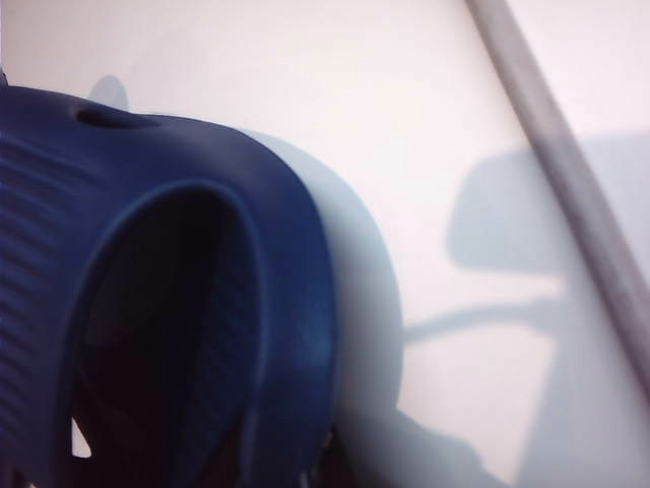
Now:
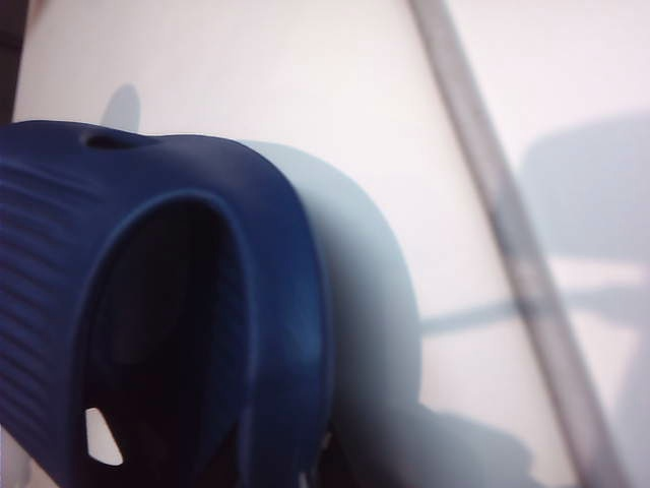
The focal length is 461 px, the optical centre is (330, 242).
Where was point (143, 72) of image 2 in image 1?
[120, 49]
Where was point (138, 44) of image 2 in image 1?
[115, 19]
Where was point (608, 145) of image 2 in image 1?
out of view
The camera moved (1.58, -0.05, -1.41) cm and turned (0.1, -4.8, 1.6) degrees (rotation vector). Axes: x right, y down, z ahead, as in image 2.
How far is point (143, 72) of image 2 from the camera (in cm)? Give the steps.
Same point in image 1: (120, 49)
Lens distortion: small
Corrected for the turn = (120, 49) rotated by (-0.1, 4.8, -1.6) degrees = (160, 62)
Parallax in x = 160 − 143 = 17 px
Pixels from centre = 160 − 330 = -170 px
Depth = (focal length × move right − pixels from centre × move ahead) ÷ parallax = (461 × 1.58 − (-170) × (-1.41)) ÷ 17 = (728.38 − 239.7) ÷ 17 = 488.68 ÷ 17 = 28.7 cm
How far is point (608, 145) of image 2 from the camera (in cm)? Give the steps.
Same point in image 1: out of view, so can't triangulate
Depth ≈ 8.5 cm
